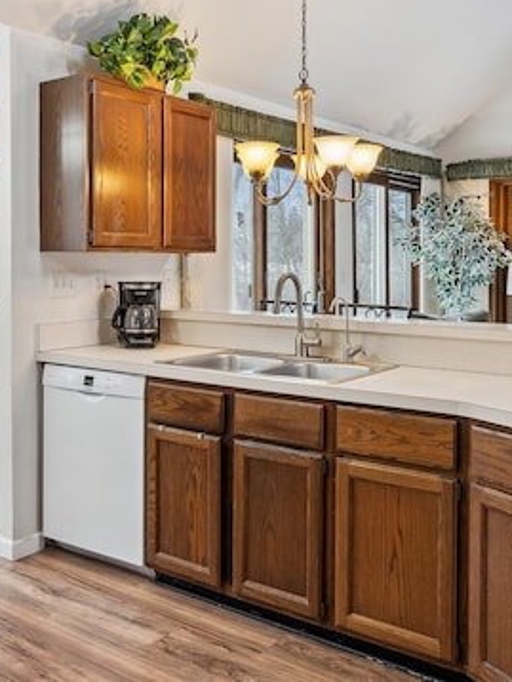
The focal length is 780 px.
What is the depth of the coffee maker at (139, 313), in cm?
367.6
